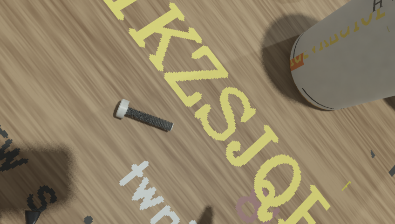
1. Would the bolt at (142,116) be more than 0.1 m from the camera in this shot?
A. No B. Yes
B. Yes
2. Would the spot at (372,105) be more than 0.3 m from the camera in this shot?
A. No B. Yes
A. No
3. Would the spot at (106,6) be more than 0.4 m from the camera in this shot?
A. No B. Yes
A. No
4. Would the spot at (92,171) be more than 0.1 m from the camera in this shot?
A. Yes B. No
A. Yes
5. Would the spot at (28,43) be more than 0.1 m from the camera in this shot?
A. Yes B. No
A. Yes
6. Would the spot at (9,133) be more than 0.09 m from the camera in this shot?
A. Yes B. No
A. Yes
